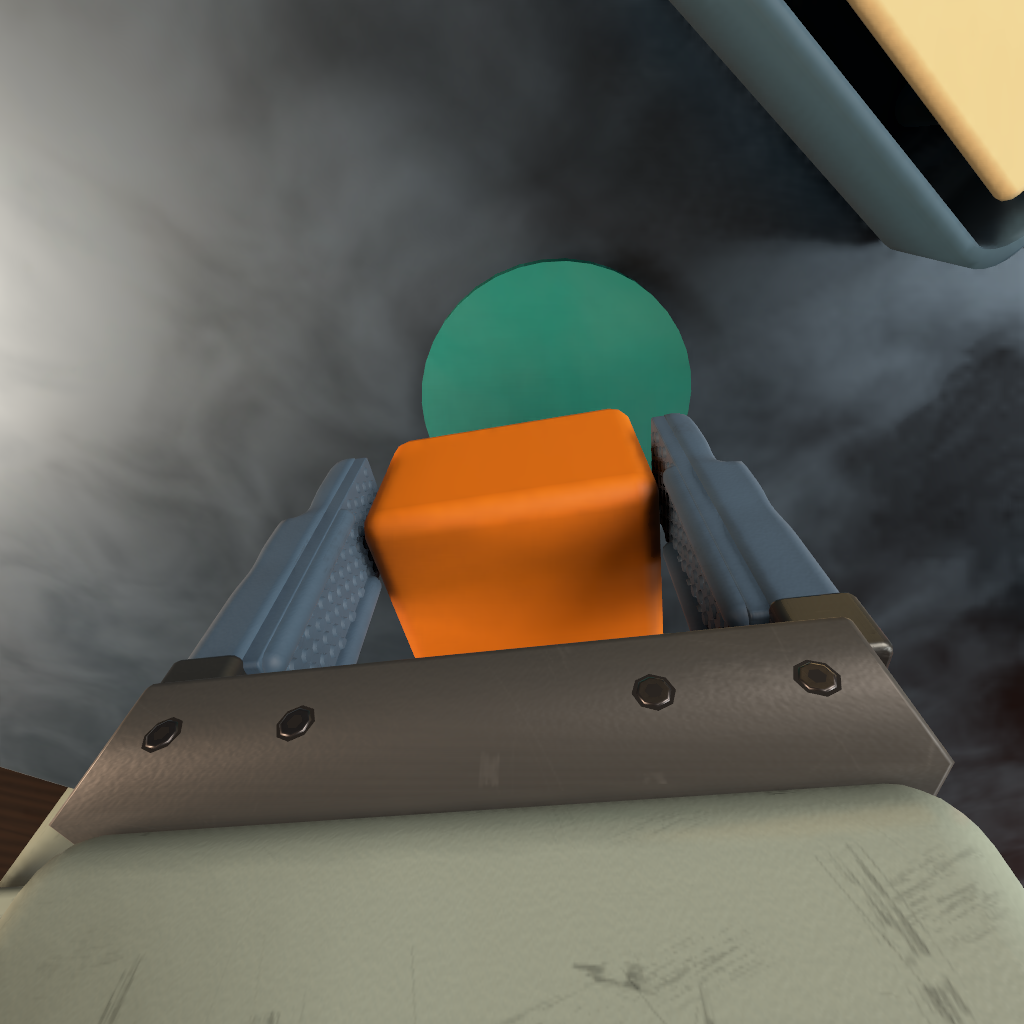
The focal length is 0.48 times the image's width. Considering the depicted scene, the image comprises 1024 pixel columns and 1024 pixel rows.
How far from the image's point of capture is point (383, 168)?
159 millimetres

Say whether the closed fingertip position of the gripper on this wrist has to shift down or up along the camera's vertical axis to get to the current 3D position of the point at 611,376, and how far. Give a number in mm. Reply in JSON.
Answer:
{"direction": "up", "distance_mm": 39}

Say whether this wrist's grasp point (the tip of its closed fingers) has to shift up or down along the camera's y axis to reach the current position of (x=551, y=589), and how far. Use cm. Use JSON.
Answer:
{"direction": "down", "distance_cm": 3.0}

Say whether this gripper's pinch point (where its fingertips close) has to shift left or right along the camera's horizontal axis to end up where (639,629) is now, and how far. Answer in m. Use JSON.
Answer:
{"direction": "right", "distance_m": 0.035}

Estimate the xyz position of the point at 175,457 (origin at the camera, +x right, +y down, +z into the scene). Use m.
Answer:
(-0.140, -0.023, 0.216)

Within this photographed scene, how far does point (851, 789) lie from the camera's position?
0.160 feet

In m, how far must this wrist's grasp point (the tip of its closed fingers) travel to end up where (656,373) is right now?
0.074

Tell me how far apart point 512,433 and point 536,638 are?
6.0cm

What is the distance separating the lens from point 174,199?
164 millimetres

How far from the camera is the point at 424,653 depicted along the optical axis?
152 mm

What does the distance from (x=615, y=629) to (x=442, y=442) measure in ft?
0.245

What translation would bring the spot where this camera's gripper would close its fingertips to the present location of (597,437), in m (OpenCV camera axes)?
(0.023, -0.011, -0.011)

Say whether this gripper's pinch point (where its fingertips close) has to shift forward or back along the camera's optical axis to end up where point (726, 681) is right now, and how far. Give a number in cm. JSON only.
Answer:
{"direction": "back", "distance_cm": 9.4}

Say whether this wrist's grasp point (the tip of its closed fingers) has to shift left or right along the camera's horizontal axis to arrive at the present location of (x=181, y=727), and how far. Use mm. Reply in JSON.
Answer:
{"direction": "left", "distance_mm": 42}

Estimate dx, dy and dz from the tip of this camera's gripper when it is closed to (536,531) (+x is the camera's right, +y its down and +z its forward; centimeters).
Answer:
(0.6, 1.4, -2.7)

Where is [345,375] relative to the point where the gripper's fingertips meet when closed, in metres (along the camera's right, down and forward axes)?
(-0.063, -0.042, 0.042)

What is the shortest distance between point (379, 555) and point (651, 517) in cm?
6.8

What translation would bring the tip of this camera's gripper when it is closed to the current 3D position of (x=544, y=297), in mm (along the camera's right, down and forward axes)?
(11, -62, 20)

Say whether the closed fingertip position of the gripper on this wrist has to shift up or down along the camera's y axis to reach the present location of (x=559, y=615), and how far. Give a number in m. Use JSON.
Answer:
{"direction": "down", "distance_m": 0.038}

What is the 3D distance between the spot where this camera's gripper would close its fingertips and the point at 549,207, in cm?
8.8
